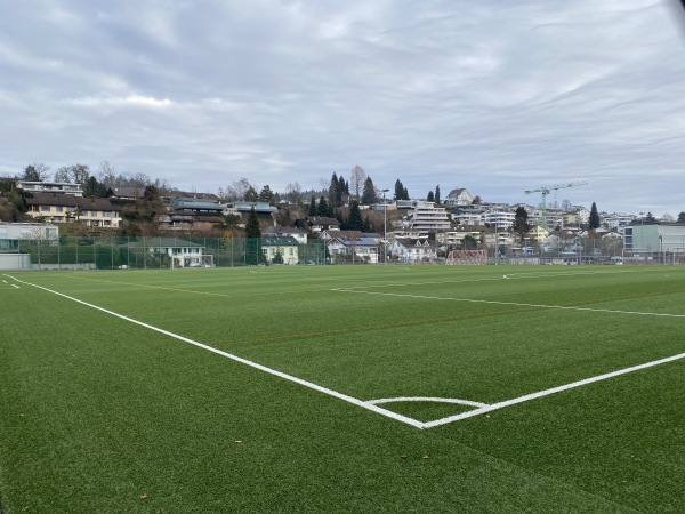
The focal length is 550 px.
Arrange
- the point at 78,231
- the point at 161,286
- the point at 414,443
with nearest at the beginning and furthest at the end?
the point at 414,443 < the point at 161,286 < the point at 78,231

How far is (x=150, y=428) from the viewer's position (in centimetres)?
473

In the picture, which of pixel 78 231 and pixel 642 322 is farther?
pixel 78 231

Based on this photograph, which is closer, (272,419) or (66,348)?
(272,419)

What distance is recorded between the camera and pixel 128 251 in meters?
53.6

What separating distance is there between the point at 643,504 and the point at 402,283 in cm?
2120

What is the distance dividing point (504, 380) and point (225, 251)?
189 ft

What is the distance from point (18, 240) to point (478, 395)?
5625 cm

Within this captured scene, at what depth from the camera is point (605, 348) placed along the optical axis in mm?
8180

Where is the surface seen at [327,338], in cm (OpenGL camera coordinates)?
(-26, -140, -942)

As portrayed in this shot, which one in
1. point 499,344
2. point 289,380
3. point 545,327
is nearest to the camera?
point 289,380

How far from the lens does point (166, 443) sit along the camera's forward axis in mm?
4344

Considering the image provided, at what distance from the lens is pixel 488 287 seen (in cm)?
2138

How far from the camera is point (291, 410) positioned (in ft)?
17.1

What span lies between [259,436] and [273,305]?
432 inches

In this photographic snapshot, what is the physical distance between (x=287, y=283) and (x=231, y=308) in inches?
429

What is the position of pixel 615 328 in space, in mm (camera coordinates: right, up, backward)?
(5081, -1326, -10219)

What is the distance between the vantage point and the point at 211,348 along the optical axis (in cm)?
860

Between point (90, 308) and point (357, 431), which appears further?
point (90, 308)

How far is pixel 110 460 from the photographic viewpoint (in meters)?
4.01

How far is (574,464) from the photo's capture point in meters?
3.83

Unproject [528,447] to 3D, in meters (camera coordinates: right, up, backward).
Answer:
(1.40, -1.44, -4.16)

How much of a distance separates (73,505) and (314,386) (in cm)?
308
